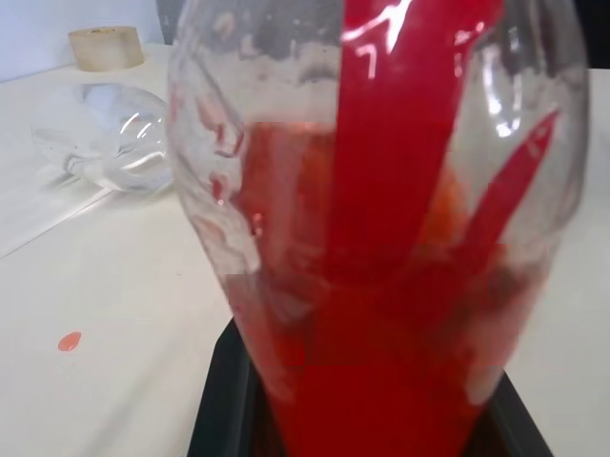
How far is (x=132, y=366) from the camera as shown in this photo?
0.523 feet

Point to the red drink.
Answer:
(381, 314)

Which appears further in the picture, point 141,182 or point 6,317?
point 141,182

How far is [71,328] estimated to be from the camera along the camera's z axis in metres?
0.175

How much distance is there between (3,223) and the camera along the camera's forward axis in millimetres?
249

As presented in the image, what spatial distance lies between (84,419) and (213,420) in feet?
0.382

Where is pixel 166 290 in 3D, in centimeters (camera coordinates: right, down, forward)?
(-7.2, 3.2, 19.4)

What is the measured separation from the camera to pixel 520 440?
63 millimetres

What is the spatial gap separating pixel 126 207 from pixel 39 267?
0.218 feet

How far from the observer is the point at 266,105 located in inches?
7.97

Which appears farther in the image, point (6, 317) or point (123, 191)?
point (123, 191)

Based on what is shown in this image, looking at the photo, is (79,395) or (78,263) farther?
(78,263)

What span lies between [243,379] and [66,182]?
0.963 feet

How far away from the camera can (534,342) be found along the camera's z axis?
0.544 feet

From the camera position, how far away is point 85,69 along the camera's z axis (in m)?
0.595

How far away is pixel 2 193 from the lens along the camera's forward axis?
0.278 metres

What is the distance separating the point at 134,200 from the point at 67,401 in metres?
0.151

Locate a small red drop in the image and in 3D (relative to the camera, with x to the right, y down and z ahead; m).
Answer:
(69, 339), at (-0.108, 0.050, 0.170)

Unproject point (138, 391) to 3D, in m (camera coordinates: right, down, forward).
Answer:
(-0.067, 0.065, 0.150)
